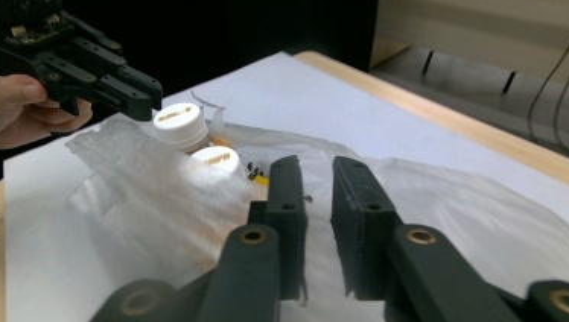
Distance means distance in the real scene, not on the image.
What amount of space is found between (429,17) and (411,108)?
1.225m

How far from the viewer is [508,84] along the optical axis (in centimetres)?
167.3

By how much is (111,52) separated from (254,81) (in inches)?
12.77

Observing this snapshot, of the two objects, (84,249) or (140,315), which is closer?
(140,315)

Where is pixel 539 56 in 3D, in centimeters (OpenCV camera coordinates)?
(94.4, -38.6, 121.0)

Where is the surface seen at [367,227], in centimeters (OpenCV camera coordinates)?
(1.9, 1.5, 7.5)

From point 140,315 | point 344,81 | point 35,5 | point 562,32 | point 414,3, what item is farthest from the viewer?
point 414,3

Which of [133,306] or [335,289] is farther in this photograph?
[335,289]

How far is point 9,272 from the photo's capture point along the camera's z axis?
0.338 m

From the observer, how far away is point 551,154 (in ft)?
1.253

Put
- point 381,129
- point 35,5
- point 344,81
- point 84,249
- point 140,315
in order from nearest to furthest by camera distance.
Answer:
point 140,315 → point 35,5 → point 84,249 → point 381,129 → point 344,81

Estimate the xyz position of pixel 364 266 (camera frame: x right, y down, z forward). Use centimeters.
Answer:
(1.9, 2.5, 7.7)

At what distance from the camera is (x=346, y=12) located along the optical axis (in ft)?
5.172

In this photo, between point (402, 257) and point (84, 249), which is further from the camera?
point (84, 249)

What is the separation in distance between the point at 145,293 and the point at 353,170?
6.5 centimetres

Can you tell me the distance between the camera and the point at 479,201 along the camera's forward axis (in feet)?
1.050

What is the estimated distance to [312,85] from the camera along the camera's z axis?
54.0 centimetres

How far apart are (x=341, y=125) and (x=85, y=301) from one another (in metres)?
0.348

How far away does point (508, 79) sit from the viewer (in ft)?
5.587

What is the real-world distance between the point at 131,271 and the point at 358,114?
1.105ft

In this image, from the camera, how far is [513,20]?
122.1cm

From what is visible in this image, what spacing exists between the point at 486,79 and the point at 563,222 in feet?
5.637

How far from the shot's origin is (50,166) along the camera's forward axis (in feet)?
1.549
